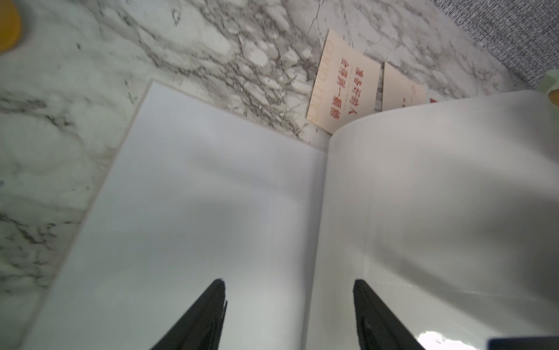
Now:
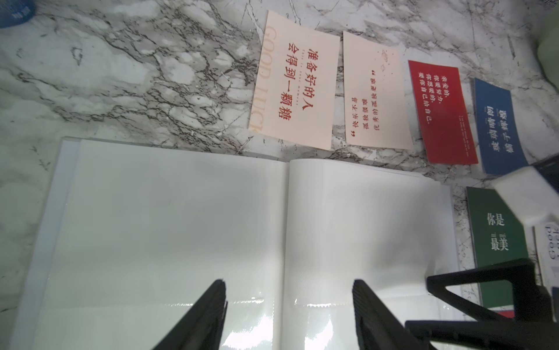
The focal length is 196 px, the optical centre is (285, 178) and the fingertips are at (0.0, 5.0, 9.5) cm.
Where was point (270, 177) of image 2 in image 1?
[316, 165]
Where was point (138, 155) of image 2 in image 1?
[210, 113]
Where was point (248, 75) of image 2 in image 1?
[309, 73]
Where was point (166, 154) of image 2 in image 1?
[234, 120]
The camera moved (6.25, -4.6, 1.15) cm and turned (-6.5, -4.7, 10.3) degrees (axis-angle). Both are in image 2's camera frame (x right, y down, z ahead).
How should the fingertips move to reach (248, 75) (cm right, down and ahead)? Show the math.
In image 1: (309, 73)
Lens distortion: small
Corrected for the turn = (309, 73) rotated by (6.5, 4.7, -10.3) degrees = (305, 37)
Disparity in x = 305 - 248 = 57 px
Pixels from centre = 305 - 285 = 20 px
Depth = (focal length · move right - pixels from centre · move ahead) / disparity = (196 · 6.25 - 20 · 1.15) / 57 = (1225 - 23) / 57 = 1202 / 57 = 21.1 cm
Right of the camera ≈ -4.0 cm
Down from the camera ≈ -10.4 cm
From the fingertips = (right, down, depth) - fingertips = (-4.0, -10.4, 21.1) - (0.0, 5.0, 9.5) = (-4.0, -15.4, 11.6) cm
Between the fingers? no
